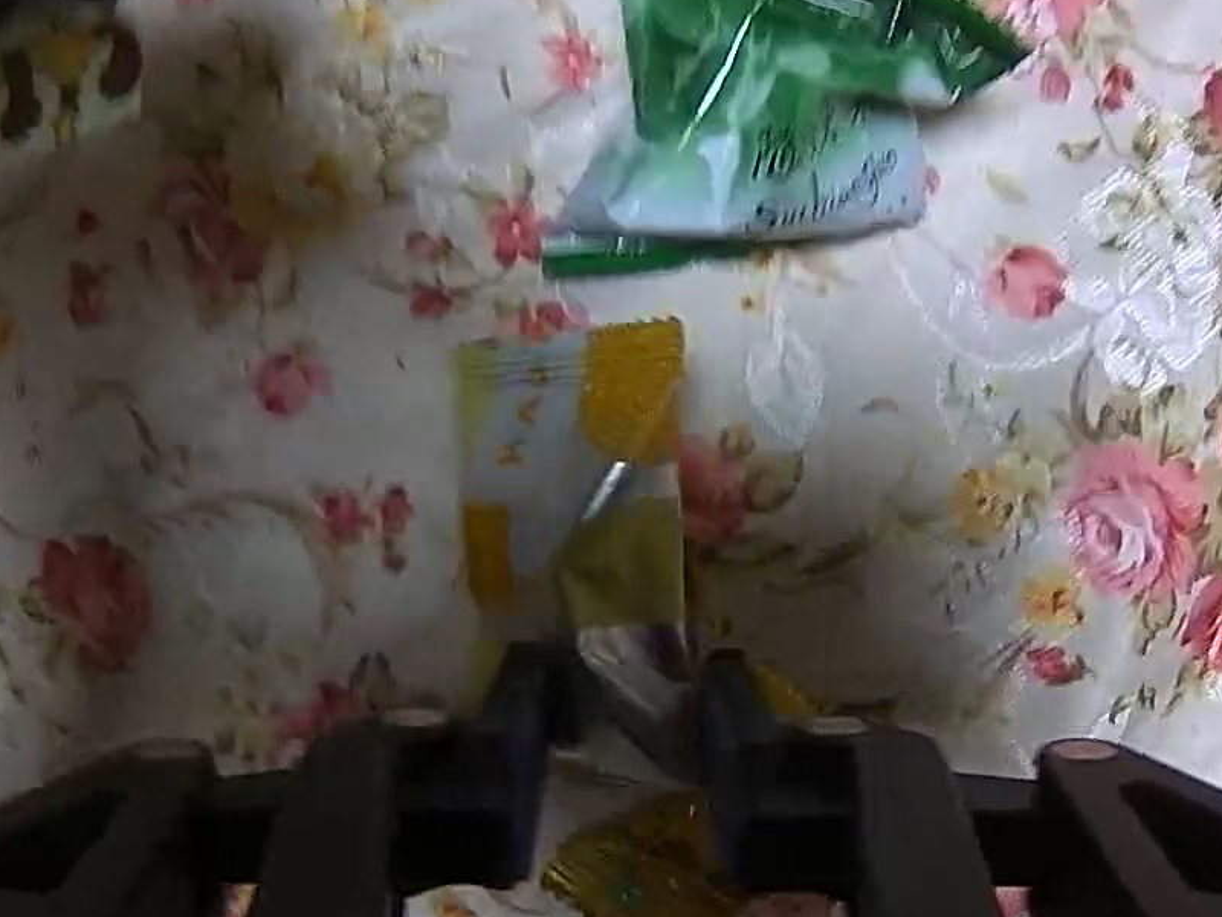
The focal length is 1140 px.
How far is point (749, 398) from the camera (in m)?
0.180
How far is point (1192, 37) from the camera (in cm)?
17.6
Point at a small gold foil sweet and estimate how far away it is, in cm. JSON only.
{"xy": [637, 885], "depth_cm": 17.7}
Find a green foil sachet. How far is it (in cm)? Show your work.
Location: (775, 81)
Edges: (624, 49), (967, 98)
Span in pixels = √((967 - 624)² + (98 - 49)²) = 346 px
Real span ≈ 5.0 cm
Depth = focal length × real span / span in pixels = 1140 × 5.0 / 346 = 16.5 cm
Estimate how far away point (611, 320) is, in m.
0.181
